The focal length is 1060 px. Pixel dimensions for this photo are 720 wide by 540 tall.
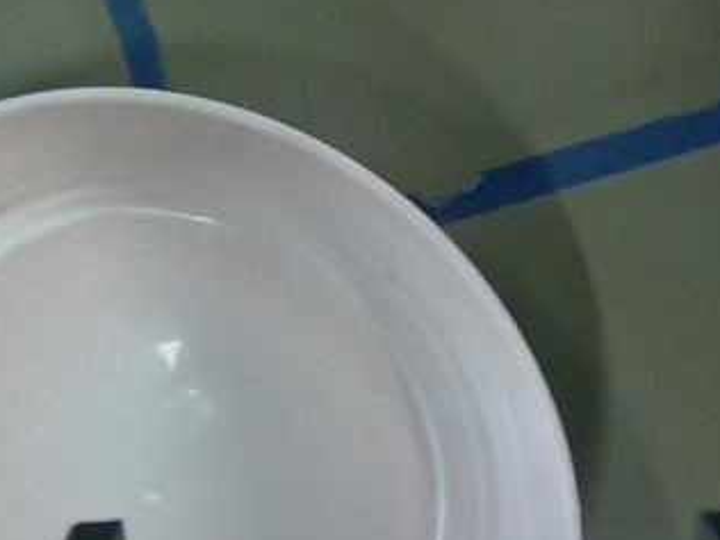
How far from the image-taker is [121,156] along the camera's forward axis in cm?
24.9

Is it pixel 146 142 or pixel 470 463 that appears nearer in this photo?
pixel 146 142

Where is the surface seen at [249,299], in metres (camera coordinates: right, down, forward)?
(-0.028, 0.007, 0.268)

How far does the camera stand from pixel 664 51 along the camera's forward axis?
260mm

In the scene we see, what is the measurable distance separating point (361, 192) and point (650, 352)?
87 mm

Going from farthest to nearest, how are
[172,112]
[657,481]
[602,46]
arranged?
[657,481], [602,46], [172,112]

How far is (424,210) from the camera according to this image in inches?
10.61

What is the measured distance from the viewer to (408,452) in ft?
0.902

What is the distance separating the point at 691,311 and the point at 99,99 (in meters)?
0.156

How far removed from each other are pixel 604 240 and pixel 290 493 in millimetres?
103

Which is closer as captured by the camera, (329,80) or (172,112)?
(172,112)

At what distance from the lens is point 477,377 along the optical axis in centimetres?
26.7

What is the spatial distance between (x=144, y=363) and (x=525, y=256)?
3.99 inches

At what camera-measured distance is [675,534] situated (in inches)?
11.20

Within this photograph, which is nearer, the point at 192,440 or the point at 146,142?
the point at 146,142

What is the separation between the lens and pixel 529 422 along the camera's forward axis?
10.38 inches

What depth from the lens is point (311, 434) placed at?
276 millimetres

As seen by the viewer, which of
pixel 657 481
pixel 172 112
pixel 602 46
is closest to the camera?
pixel 172 112

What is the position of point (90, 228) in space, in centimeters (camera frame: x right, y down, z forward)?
(-6.7, -1.0, 26.2)

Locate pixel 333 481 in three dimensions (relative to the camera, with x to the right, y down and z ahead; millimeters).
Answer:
(-7, 54, 278)

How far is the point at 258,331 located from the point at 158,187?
45 mm

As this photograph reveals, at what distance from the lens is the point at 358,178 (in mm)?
246

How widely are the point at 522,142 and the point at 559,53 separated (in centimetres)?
2.4
